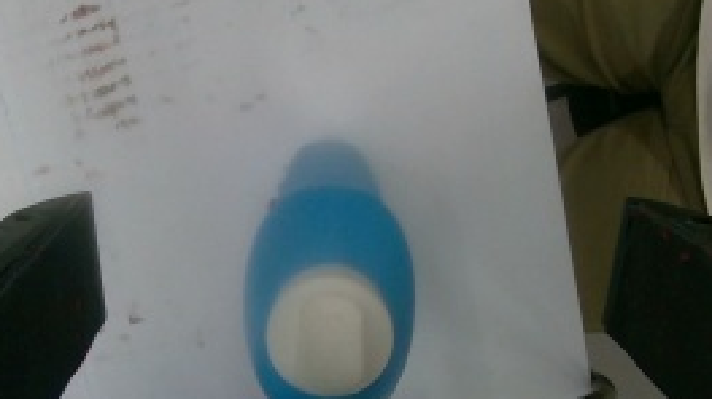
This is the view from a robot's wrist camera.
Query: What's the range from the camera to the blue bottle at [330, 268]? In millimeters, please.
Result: 150 mm
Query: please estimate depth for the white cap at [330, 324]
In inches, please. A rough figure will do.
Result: 6 in
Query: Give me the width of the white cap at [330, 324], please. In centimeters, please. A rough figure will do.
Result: 3 cm
